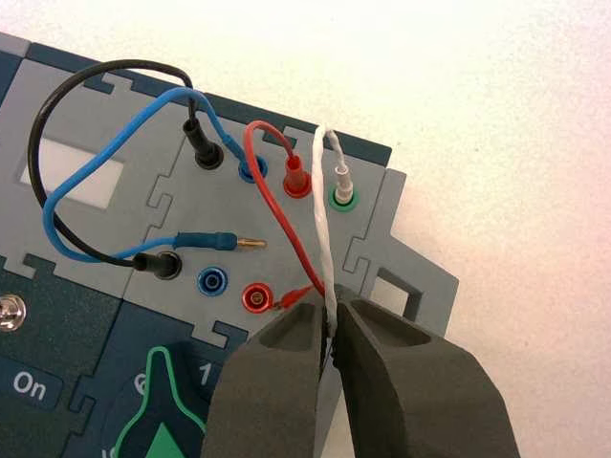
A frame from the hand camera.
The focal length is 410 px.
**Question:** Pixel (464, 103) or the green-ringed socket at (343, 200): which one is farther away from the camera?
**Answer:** pixel (464, 103)

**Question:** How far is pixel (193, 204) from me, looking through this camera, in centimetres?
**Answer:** around 19.5 centimetres

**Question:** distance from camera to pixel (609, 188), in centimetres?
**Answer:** around 27.5 centimetres

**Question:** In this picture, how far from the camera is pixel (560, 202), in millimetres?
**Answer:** around 275 millimetres

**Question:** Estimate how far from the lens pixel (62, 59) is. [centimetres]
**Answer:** around 21.0 centimetres

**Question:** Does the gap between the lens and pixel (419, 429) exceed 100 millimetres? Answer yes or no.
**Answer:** no

